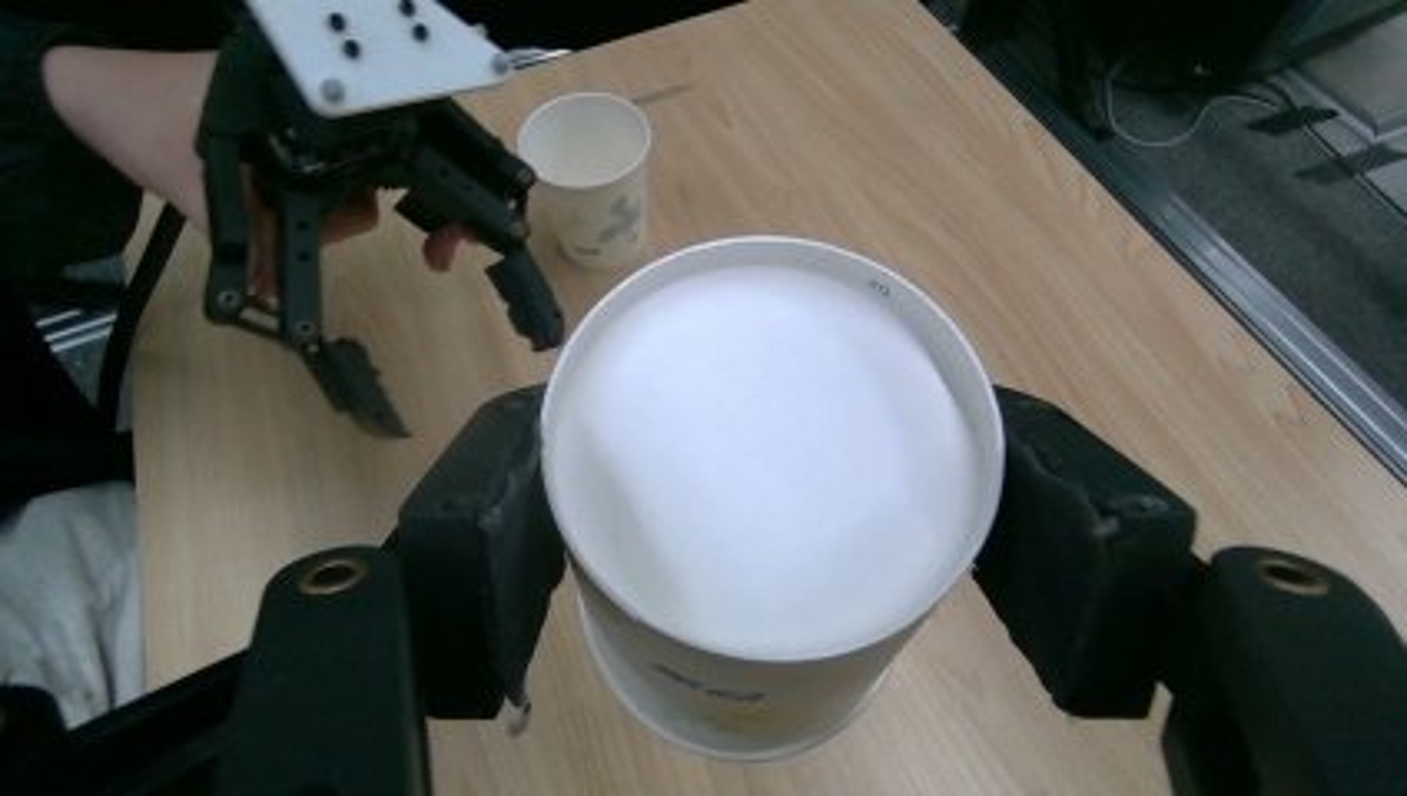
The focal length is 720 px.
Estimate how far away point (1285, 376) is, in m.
0.40
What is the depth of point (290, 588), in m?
0.07
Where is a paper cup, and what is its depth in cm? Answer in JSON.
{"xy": [774, 422], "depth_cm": 8.9}
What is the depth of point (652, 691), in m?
0.10
